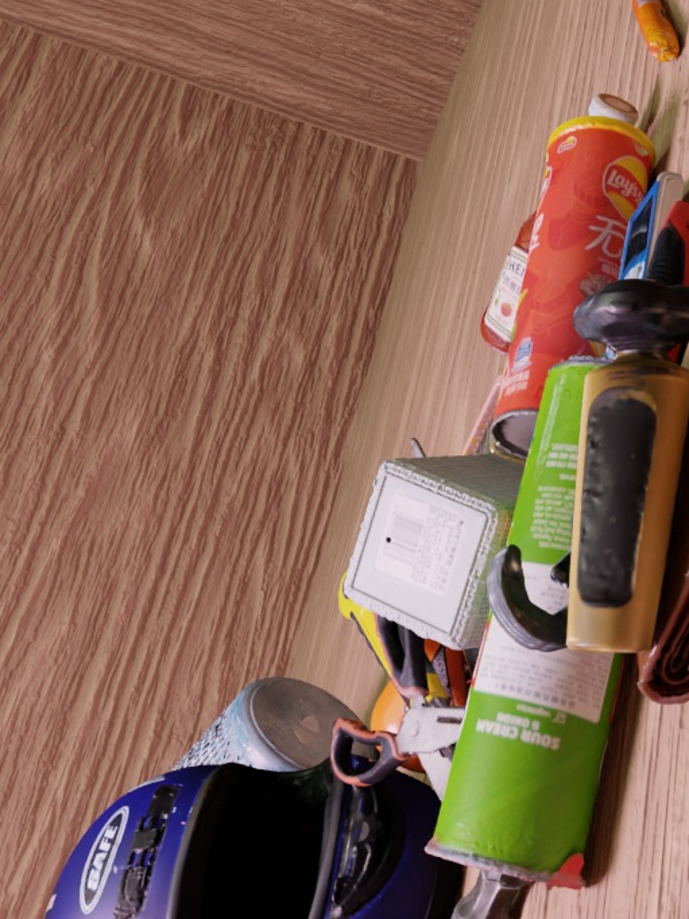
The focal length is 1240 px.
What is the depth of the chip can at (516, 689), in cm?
57.6
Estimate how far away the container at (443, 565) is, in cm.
66.3
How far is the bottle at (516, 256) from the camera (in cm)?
90.3
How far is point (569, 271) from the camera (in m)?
0.728
